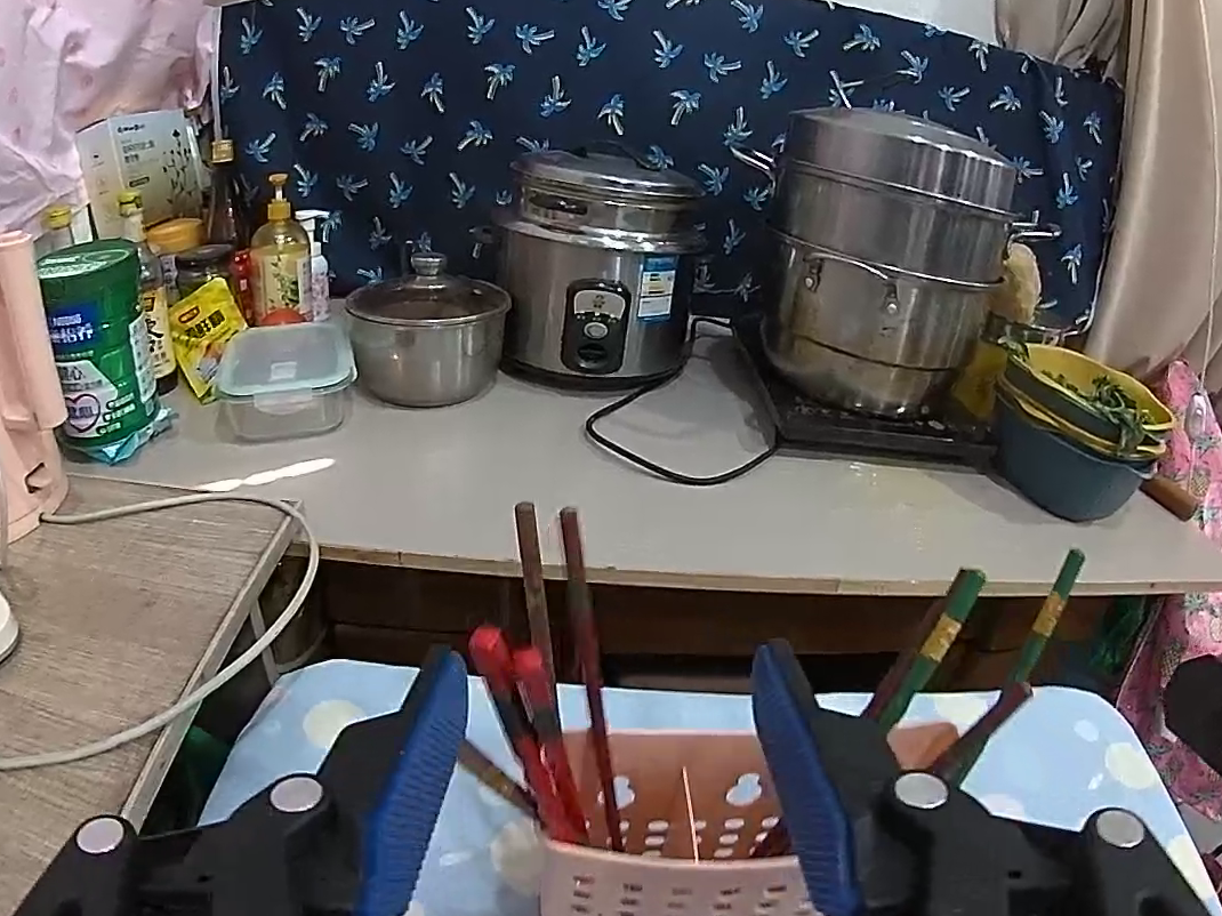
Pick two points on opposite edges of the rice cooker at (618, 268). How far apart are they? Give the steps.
Actual size ≈ 22.3 cm
Opposite edges: (499, 268), (692, 268)
Size in the image = 692 − 499 = 193 px
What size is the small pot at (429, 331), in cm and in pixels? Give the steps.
Actual size ≈ 17.1 cm
Opposite edges: (409, 405), (437, 254)
Size in the image = √((437 − 409)² + (405 − 254)²) = 154 px
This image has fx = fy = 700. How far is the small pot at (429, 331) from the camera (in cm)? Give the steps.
Depth = focal length × actual size / size in the image = 700 × 17.1 / 154 = 77.7 cm
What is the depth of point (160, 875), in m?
0.062
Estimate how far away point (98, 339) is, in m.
0.527
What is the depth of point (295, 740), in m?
0.405
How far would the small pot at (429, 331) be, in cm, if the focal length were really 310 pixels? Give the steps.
Depth = focal length × actual size / size in the image = 310 × 17.1 / 154 = 34.4 cm
